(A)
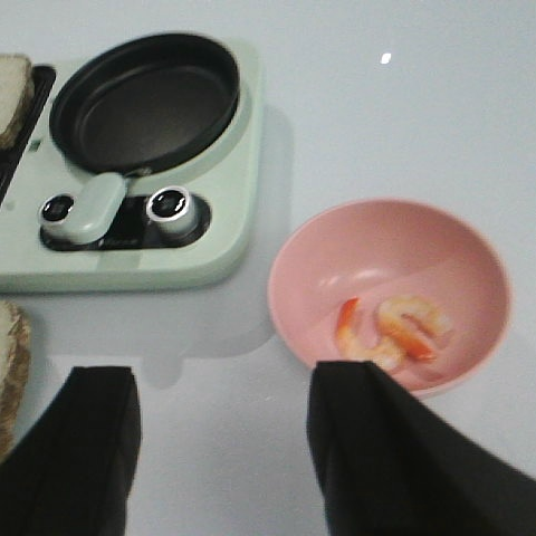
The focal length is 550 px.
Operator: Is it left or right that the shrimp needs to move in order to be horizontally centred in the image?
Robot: left
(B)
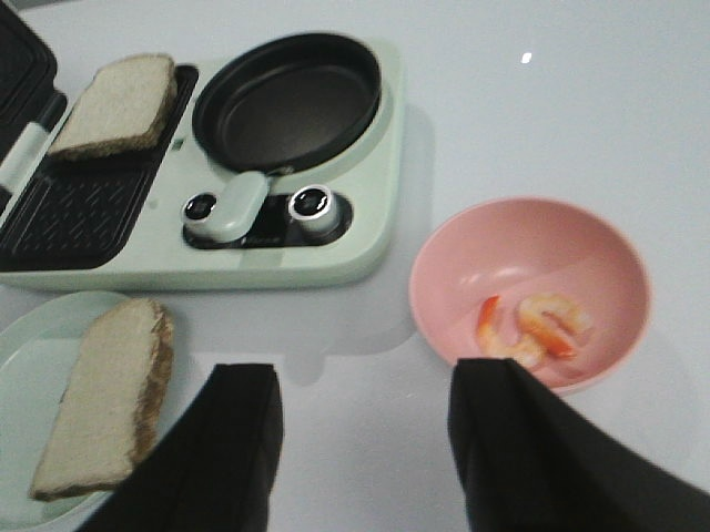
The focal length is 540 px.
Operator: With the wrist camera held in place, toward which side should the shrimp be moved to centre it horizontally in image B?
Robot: left
